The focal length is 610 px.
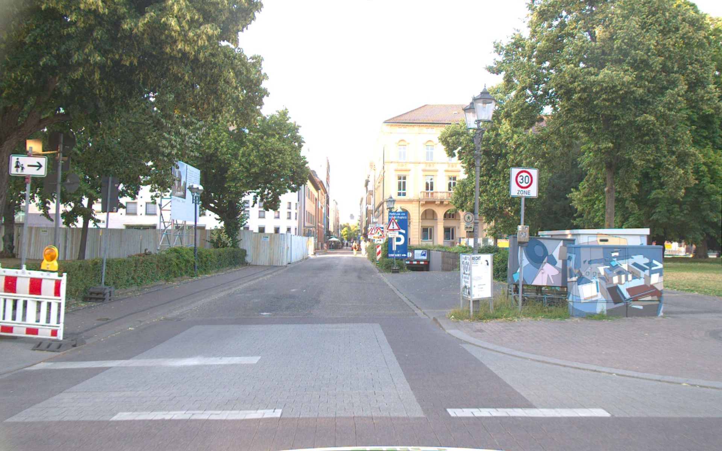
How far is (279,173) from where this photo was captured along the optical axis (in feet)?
111

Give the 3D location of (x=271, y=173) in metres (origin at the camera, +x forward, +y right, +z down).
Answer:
(34.18, -5.38, -2.62)

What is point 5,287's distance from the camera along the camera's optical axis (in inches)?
369

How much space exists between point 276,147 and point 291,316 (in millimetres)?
21557

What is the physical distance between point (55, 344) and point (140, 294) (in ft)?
28.8

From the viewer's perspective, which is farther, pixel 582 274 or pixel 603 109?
pixel 603 109

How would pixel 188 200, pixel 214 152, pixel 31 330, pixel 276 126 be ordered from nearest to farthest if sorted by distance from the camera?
pixel 31 330 → pixel 188 200 → pixel 214 152 → pixel 276 126

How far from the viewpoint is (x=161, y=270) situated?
2164 cm

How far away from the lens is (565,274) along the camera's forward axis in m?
13.3

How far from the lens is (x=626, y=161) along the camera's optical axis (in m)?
25.8

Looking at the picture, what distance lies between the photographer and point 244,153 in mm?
33903

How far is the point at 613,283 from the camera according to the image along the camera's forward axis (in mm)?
12297

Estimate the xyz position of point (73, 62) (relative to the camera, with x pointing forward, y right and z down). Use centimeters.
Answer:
(1050, -508, -263)

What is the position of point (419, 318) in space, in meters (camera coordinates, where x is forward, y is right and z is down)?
(13.35, 1.16, 2.02)

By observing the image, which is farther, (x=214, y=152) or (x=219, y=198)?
(x=219, y=198)

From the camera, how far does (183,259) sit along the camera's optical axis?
23.7 metres

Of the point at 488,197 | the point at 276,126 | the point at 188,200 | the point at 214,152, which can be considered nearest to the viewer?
the point at 188,200

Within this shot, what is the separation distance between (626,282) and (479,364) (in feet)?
19.1

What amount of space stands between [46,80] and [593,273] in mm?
11106

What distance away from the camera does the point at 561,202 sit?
5054 cm

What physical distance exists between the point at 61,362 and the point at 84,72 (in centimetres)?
525

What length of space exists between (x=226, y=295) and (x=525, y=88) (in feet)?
45.5

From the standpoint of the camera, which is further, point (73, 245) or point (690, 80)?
point (73, 245)
